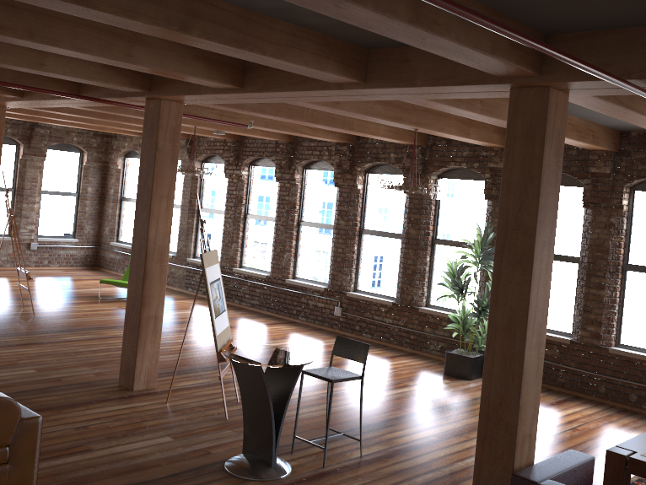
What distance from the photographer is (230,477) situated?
19.4 ft

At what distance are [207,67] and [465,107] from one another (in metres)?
2.32

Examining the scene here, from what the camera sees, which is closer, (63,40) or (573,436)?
(63,40)

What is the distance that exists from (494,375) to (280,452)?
2.34 meters

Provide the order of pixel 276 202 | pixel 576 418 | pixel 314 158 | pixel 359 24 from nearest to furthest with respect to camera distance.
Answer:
1. pixel 359 24
2. pixel 576 418
3. pixel 314 158
4. pixel 276 202

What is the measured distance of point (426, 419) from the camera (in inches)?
312

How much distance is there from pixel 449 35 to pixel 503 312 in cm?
197

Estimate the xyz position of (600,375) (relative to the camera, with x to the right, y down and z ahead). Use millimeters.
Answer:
(3464, 1656, 9352)

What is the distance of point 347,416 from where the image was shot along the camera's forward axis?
7.80m

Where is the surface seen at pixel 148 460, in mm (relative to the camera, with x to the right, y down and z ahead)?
(-1387, 1729, 6115)

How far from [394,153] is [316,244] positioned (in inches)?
92.7

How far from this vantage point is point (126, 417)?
7.11 metres

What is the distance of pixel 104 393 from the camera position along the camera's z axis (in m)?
7.82

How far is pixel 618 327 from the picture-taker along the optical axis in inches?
370

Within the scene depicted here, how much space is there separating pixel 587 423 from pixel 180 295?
872cm

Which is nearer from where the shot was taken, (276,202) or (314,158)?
(314,158)

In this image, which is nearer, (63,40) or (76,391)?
(63,40)

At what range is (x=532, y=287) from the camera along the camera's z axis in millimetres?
4863

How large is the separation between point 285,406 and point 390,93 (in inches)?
103

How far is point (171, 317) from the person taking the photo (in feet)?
40.7

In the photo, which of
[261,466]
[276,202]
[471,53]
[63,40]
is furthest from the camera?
[276,202]

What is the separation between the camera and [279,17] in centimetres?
490

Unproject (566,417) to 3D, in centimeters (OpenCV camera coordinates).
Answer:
(274, 197, 849)
